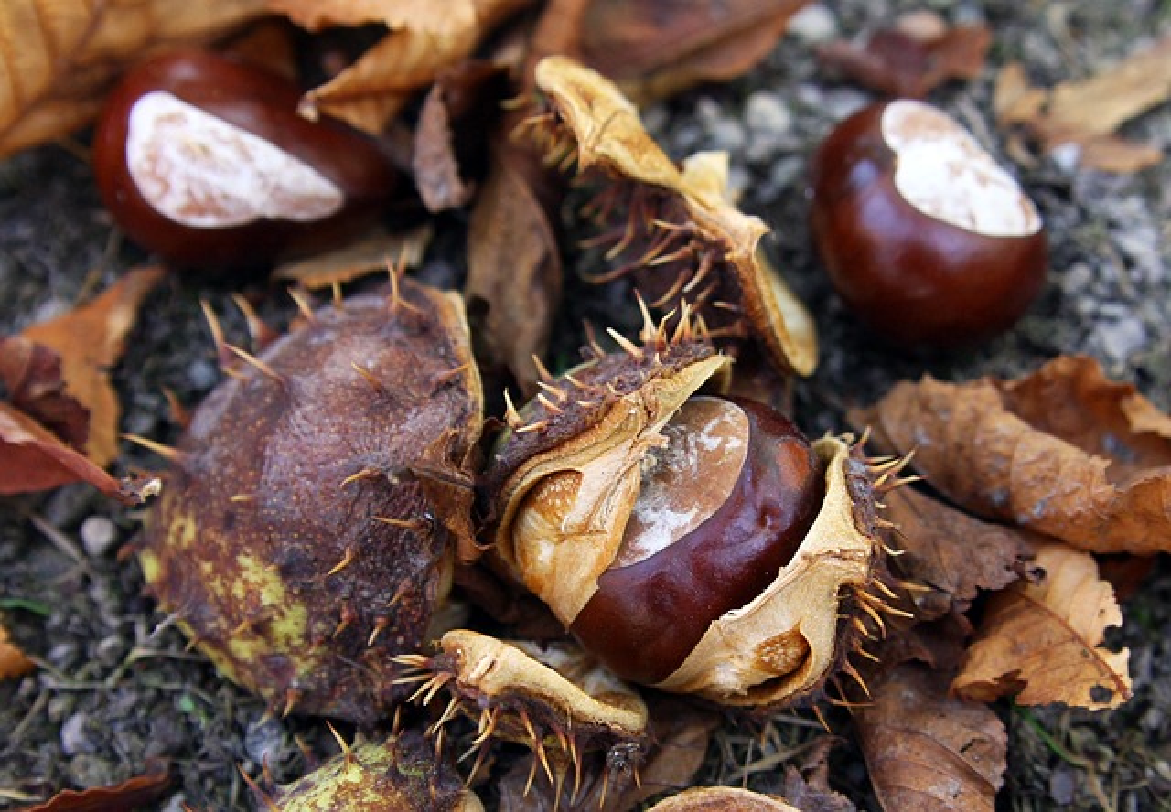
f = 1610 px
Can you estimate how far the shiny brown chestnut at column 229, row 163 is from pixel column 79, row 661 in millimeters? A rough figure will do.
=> 65 mm
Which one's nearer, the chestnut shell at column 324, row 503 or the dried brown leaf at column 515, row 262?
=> the chestnut shell
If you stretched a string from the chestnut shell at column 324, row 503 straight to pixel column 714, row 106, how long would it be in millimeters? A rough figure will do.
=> 95 mm
